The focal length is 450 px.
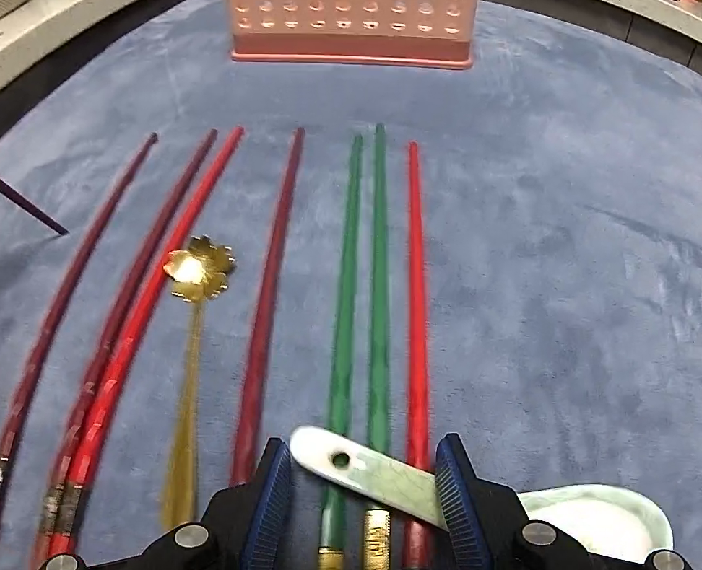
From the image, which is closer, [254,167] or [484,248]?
[484,248]

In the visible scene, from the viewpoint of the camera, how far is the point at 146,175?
231 mm

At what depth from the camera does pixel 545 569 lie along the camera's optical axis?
2.40 inches

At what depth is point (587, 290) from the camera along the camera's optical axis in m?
0.176

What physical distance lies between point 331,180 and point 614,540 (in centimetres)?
19.6

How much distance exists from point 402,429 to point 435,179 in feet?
0.425

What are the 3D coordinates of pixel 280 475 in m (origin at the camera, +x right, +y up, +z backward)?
(-0.019, -0.049, -0.108)

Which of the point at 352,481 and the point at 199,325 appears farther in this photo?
the point at 199,325

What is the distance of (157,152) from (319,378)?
17.9 cm

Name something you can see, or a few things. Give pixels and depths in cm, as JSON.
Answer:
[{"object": "blue cloth", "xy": [612, 289], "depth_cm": 17.6}, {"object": "ceramic spoon", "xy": [381, 482], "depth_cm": 12.4}, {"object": "gold spoon", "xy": [201, 275], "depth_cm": 17.1}]

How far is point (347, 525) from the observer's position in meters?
0.123

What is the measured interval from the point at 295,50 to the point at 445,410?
0.939 ft

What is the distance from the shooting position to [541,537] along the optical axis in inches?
2.72

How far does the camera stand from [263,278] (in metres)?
0.178

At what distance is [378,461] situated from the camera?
0.420ft

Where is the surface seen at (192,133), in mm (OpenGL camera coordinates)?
(-97, 96, -255)

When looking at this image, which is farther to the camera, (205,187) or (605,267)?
(205,187)

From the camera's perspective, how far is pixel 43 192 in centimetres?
23.4
